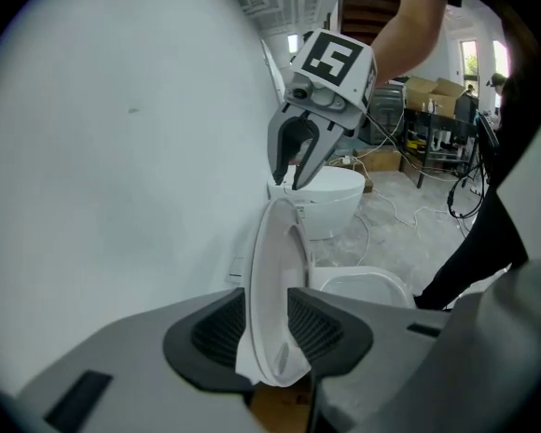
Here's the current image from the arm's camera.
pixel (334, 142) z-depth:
0.153 m
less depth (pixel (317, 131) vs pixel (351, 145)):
Pixel (317, 131)
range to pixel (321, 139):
0.159 m
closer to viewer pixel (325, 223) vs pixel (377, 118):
Pixel (325, 223)
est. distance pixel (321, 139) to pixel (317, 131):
0.014 m
